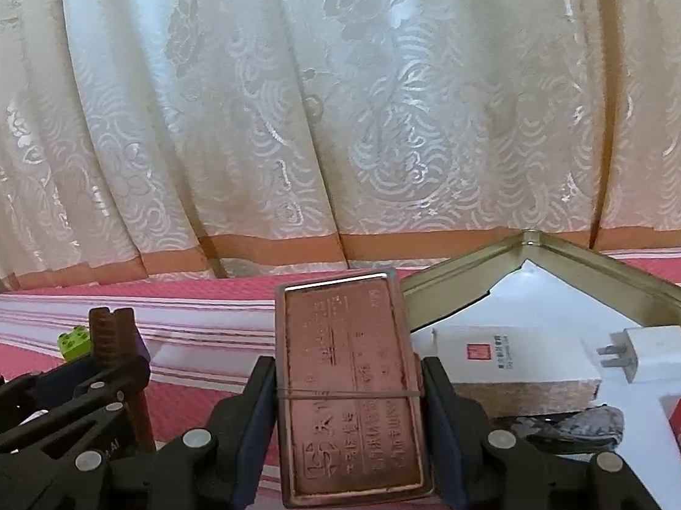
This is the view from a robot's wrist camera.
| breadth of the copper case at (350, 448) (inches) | 1.6 |
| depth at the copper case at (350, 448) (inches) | 3.7 |
